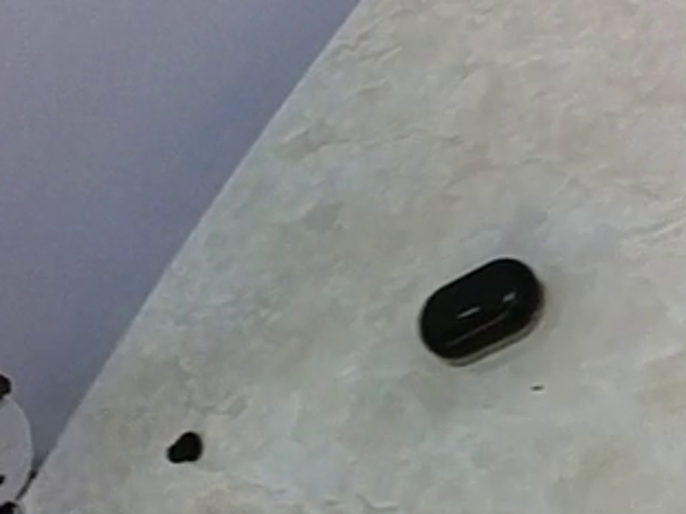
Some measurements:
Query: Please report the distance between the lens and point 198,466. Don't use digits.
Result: forty-eight centimetres
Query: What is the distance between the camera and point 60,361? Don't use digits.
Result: sixty-five centimetres
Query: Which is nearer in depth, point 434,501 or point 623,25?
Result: point 434,501
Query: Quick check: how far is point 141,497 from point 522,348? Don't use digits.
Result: thirty centimetres
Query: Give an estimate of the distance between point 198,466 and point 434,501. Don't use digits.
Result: nineteen centimetres
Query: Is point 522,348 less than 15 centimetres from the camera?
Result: no
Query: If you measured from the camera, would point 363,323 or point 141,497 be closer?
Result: point 363,323
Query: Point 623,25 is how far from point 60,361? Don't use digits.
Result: fifty-four centimetres
